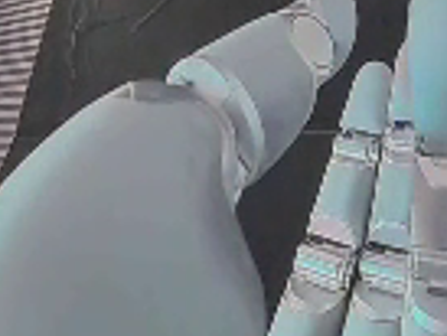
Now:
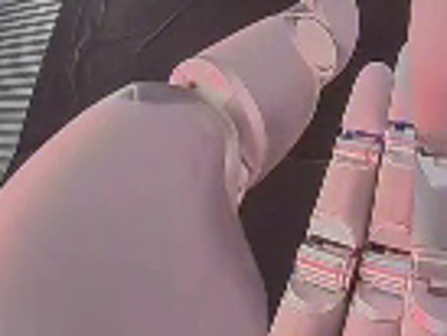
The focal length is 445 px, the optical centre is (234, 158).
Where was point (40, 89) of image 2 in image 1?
[38, 74]
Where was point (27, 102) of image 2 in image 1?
[25, 87]
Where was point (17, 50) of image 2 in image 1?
[14, 35]
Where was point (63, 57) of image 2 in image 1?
[60, 40]
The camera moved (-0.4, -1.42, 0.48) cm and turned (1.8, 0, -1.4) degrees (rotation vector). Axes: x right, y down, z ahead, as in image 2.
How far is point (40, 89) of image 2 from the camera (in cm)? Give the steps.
Match in image 1: (38, 74)
Lens distortion: too large to triangulate
Depth ≈ 117.8 cm
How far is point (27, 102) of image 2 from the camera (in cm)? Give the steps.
Match in image 1: (25, 87)
Lens distortion: too large to triangulate
Depth ≈ 120.3 cm
